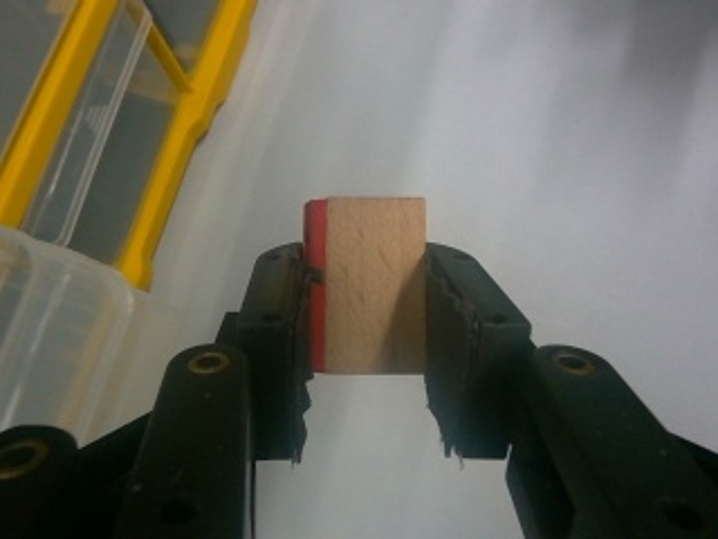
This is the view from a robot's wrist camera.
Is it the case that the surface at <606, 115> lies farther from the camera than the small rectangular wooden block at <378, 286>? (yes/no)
yes

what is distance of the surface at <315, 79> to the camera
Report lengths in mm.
approx. 302 millimeters

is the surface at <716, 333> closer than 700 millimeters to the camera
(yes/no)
yes

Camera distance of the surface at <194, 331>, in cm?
approx. 26.9 centimeters

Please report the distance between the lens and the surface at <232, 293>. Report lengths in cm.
approx. 27.3 centimeters

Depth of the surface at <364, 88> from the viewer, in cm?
approx. 30.0 centimeters

